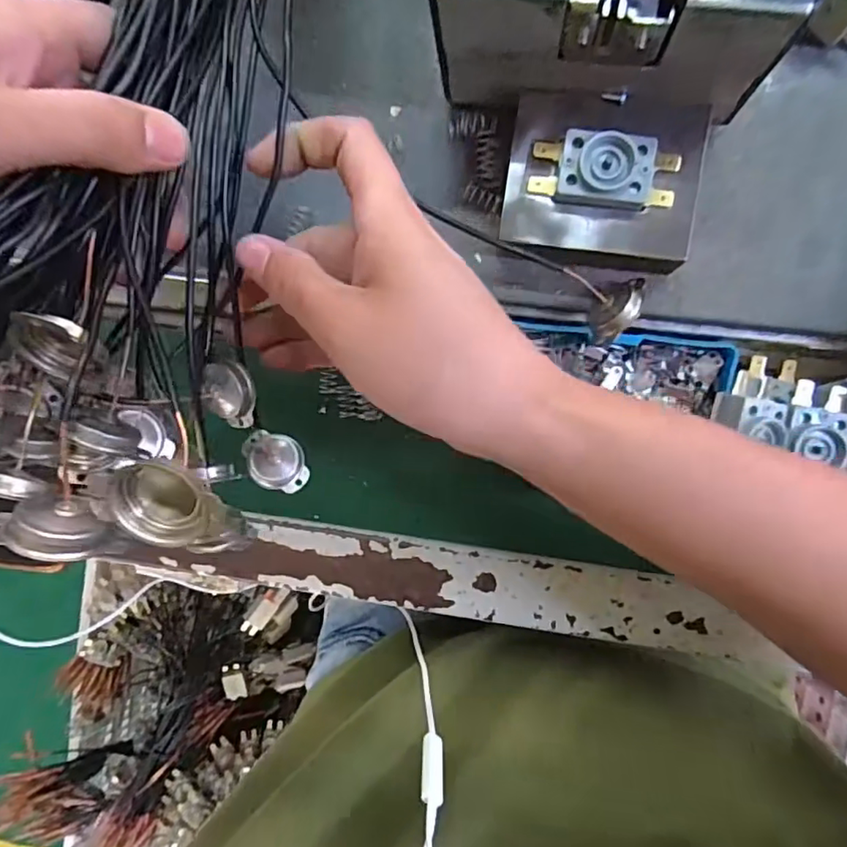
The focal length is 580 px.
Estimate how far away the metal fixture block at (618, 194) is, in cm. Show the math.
Edges: (508, 164), (698, 193)
Actual size ~ 8.6 cm
Size in the image = sqrt((698 - 508)**2 + (193 - 164)**2) = 192 px
Distance = focal length * actual size / size in the image = 580 * 8.6 / 192 = 26.0 cm
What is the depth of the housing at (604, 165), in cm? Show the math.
Edges: (530, 154), (681, 169)
Actual size ~ 6.3 cm
Size in the image = sqrt((681 - 530)**2 + (169 - 154)**2) = 152 px
Distance = focal length * actual size / size in the image = 580 * 6.3 / 152 = 24.0 cm
